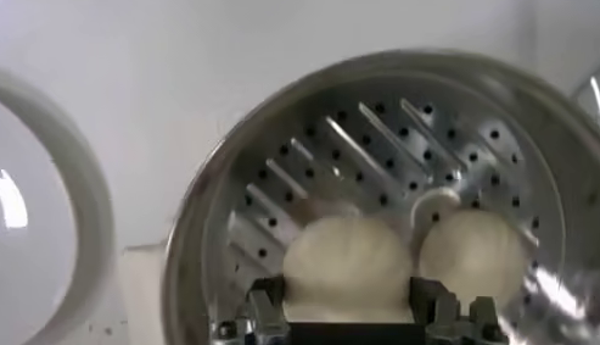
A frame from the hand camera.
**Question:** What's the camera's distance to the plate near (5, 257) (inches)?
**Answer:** It's roughly 17.8 in from the lens.

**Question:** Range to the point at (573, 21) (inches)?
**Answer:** The camera is 16.3 in from the point at (573, 21).

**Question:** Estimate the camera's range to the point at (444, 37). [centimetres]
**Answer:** Its depth is about 41.5 cm.

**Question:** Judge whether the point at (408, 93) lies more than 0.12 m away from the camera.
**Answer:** yes

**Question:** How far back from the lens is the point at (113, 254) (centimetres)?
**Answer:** Estimated at 45.6 cm.

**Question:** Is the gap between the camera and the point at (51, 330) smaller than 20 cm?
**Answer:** no

